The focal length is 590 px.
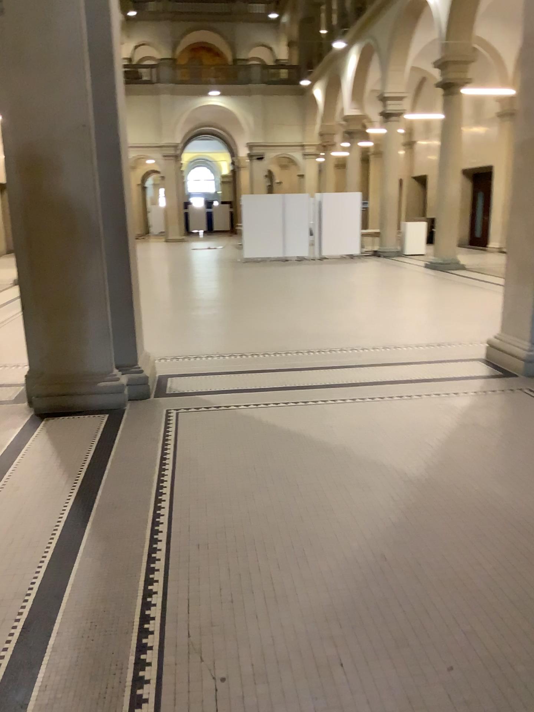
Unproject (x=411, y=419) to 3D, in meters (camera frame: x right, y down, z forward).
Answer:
(1.07, 0.53, 4.30)

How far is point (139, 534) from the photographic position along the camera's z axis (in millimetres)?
2875

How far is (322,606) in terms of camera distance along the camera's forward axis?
2.32 metres

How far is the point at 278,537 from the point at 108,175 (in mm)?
3180

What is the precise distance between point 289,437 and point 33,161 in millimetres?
2744

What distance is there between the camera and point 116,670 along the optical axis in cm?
201

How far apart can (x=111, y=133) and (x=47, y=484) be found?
2739mm

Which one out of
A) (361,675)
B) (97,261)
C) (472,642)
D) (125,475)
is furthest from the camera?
(97,261)

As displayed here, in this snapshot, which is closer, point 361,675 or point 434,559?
point 361,675

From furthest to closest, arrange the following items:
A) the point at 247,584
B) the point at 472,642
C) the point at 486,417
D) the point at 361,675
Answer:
1. the point at 486,417
2. the point at 247,584
3. the point at 472,642
4. the point at 361,675

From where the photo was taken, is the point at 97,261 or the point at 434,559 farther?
the point at 97,261

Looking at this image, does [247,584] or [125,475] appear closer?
[247,584]

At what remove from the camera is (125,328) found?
4.89m

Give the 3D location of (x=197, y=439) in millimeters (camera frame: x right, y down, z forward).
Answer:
(-468, 625, 4031)

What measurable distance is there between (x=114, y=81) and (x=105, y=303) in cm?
173

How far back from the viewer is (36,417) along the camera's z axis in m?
4.48

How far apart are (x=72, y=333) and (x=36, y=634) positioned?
2831 millimetres

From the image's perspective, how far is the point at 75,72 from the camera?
4.29m

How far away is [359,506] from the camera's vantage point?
3088 millimetres

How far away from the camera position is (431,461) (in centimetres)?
361

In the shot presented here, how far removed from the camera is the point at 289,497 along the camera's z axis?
320 cm

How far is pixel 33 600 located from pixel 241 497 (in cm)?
118

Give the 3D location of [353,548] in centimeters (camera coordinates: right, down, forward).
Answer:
(40, 92, 271)
